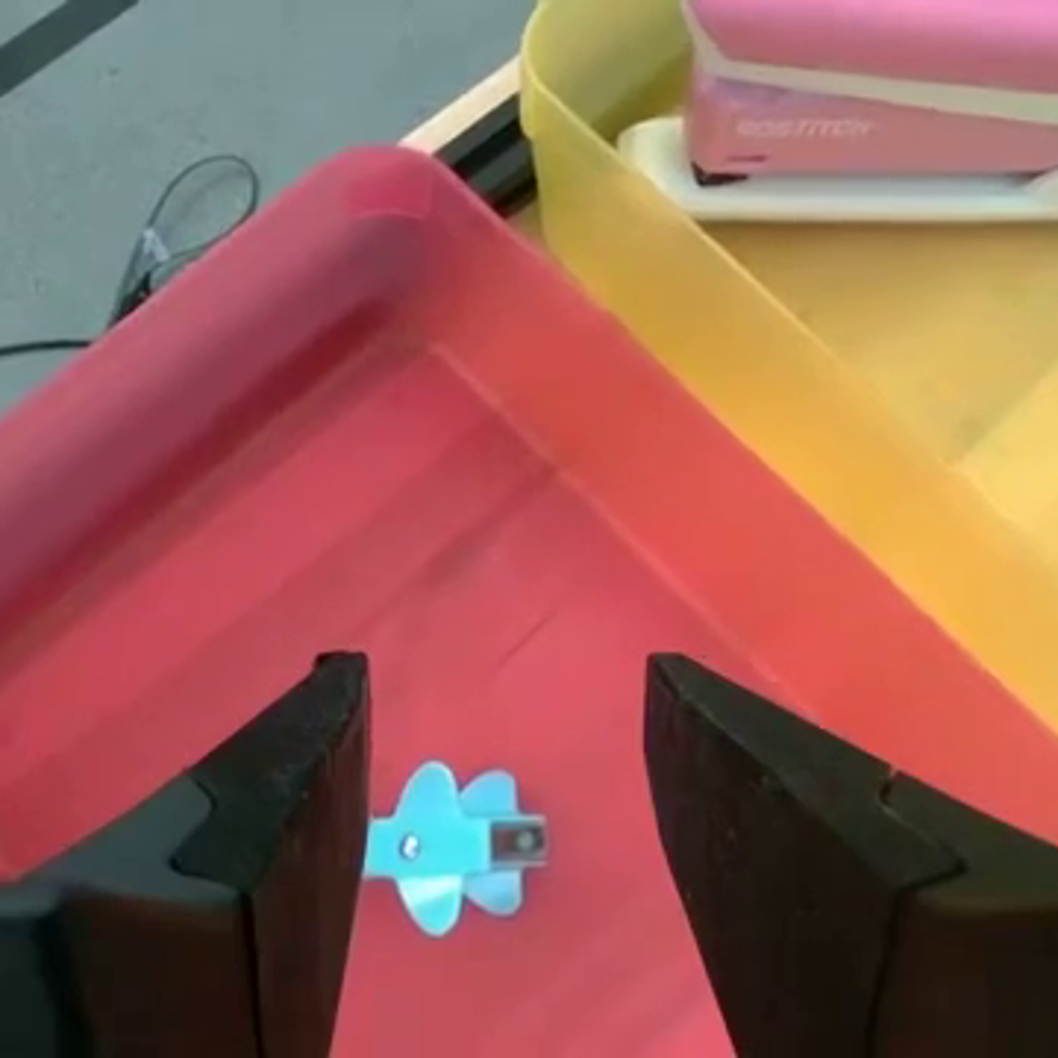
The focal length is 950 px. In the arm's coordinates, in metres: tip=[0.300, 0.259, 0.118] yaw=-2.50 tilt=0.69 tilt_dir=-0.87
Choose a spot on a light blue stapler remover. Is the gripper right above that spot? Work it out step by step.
Light blue stapler remover: at (451, 853)
Where the gripper would land: (500, 792)
Error right in the image ~ -0.012 m
Error up in the image ~ -0.014 m
Image right, in the arm's axes = (cos(yaw), sin(yaw)) = (cos(-2.50), sin(-2.50)) = (-0.801, -0.598)
Image up, in the arm's axes = (-sin(yaw), cos(yaw)) = (0.598, -0.801)
Move = error right * image right + error up * image up = -0.012 * (-0.801, -0.598) + (-0.014) * (0.598, -0.801) = (0.001, 0.018) m
Goal = tip + move = (0.300, 0.259) + (0.001, 0.018) = (0.301, 0.277) m
Length of the move = sqrt(0.001**2 + 0.018**2) = 0.018 m
Lined up (within 0.02 m)? 0.018 < 0.02, so yes
